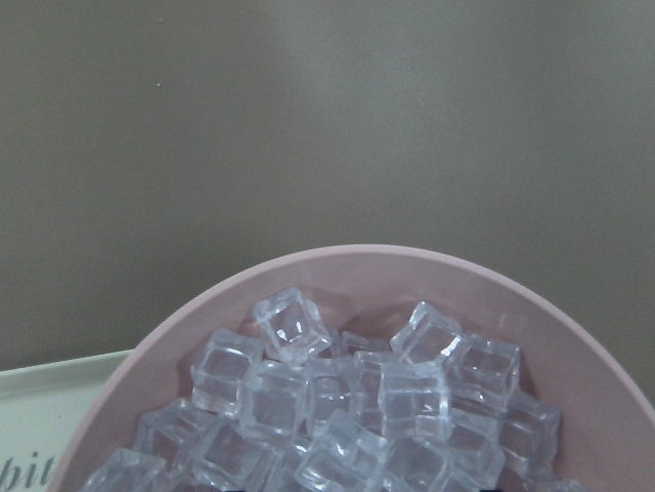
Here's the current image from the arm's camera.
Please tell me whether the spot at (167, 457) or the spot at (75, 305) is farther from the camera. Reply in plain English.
It would be the spot at (75, 305).
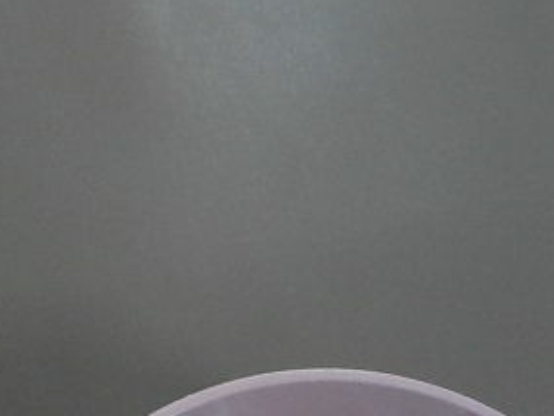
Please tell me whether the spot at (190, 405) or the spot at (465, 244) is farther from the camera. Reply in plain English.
It would be the spot at (465, 244).
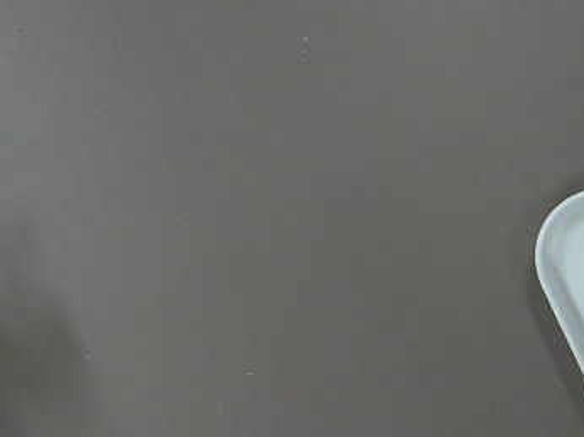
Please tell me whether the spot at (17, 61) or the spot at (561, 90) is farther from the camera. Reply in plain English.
It would be the spot at (17, 61).
